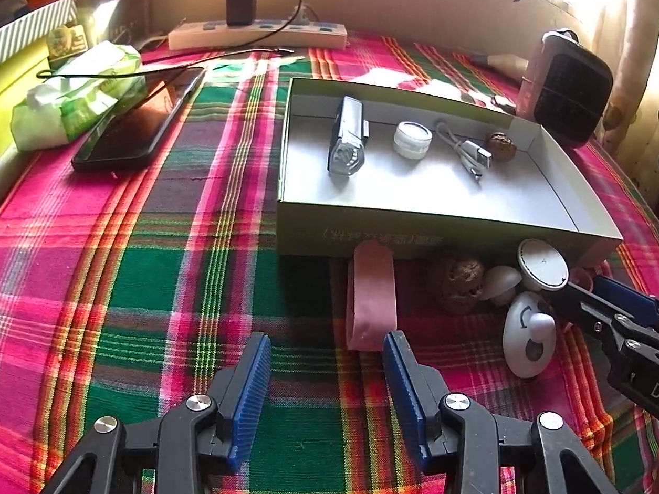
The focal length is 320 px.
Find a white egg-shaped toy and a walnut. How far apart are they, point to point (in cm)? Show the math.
White egg-shaped toy: at (529, 340), depth ≈ 12.6 cm
Walnut: at (456, 276), depth ≈ 13.7 cm
Offset in the image plane ≈ 4.7 cm
Depth offset = 13.7 − 12.6 = 1.1 cm
Total distance = √(offset in the image plane² + depth offset²) = √(4.7² + 1.1²) = 4.8 cm
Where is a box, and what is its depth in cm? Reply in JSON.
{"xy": [471, 219], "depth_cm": 14.3}
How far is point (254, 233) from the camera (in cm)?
16.9
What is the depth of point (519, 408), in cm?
12.5
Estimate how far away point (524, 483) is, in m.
0.056
